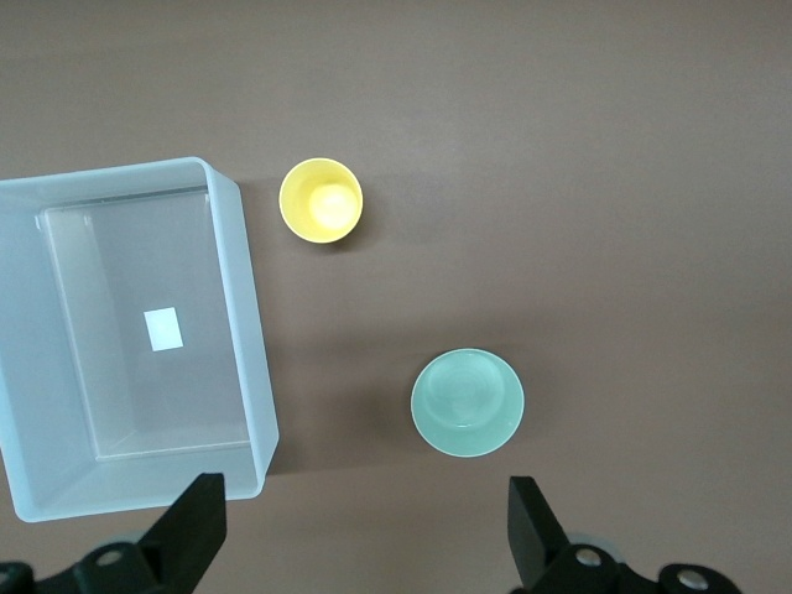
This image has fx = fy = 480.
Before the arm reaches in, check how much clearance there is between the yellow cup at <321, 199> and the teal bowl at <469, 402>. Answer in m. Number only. 0.171
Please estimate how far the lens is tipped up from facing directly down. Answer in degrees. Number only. 10
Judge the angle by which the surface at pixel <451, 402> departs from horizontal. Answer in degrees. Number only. 2
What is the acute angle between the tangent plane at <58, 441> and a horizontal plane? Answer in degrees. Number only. 87
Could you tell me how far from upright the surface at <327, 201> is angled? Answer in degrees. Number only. 89
